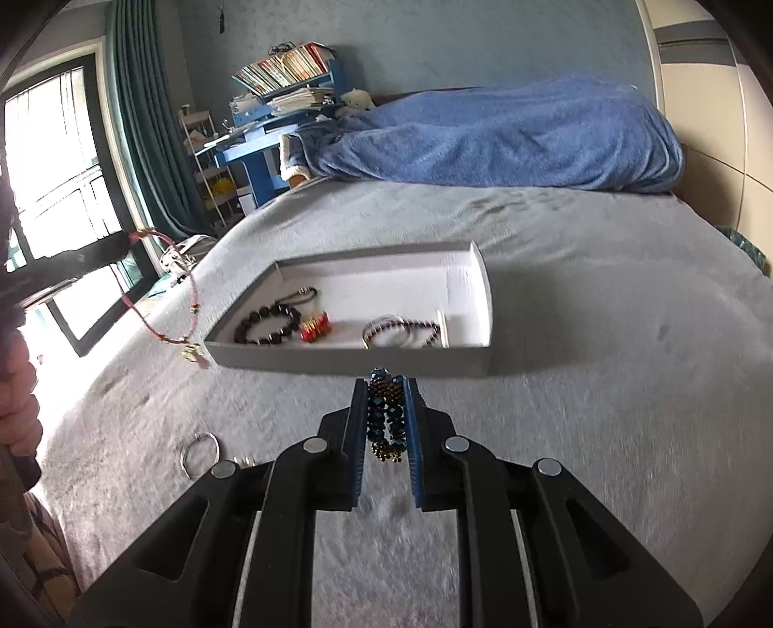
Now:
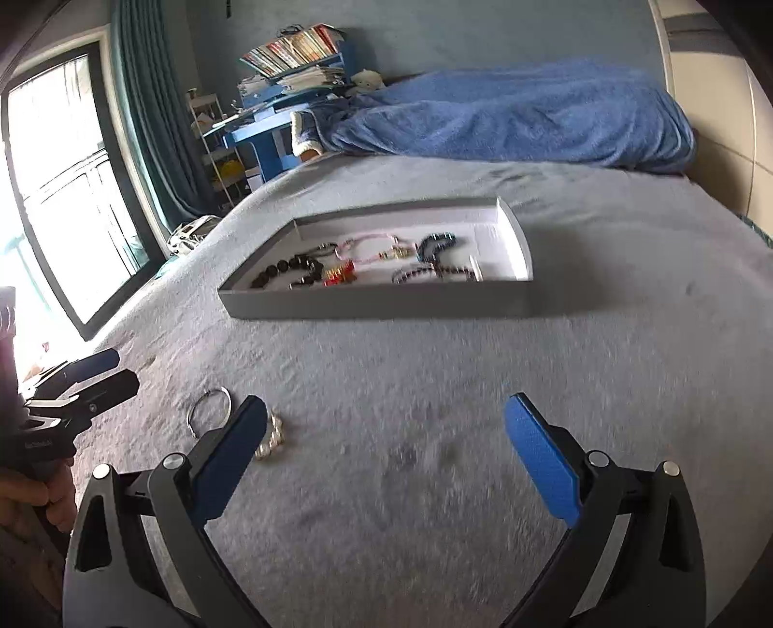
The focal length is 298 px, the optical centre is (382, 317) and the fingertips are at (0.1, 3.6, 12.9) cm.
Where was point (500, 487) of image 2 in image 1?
[442, 537]
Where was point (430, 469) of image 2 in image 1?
[383, 518]
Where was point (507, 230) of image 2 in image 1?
[477, 279]
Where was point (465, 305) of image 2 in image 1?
[426, 366]
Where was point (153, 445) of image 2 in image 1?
[152, 482]
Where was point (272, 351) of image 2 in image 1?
[254, 401]
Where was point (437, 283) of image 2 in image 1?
[402, 346]
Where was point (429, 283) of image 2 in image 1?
[394, 345]
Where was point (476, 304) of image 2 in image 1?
[437, 365]
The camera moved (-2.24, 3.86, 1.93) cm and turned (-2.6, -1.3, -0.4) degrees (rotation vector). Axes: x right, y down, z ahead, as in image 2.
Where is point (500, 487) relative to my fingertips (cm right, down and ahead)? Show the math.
In image 1: (442, 537)
Lens distortion: too large to triangulate
Estimated depth ~ 12.5 cm
Right of the camera ~ 6.0 cm
Down from the camera ~ 8.6 cm
Offset = (right, down, depth) - fingertips = (6.0, 8.6, 12.5) - (0.1, 3.6, 12.9) = (5.9, 5.0, -0.4) cm
Between the fingers? no
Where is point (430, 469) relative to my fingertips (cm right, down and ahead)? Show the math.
In image 1: (383, 518)
Lens distortion: too large to triangulate
Estimated depth ~ 14.3 cm
Right of the camera ~ 2.6 cm
Down from the camera ~ 8.2 cm
Offset = (right, down, depth) - fingertips = (2.6, 8.2, 14.3) - (0.1, 3.6, 12.9) = (2.5, 4.6, 1.4) cm
Between the fingers? no
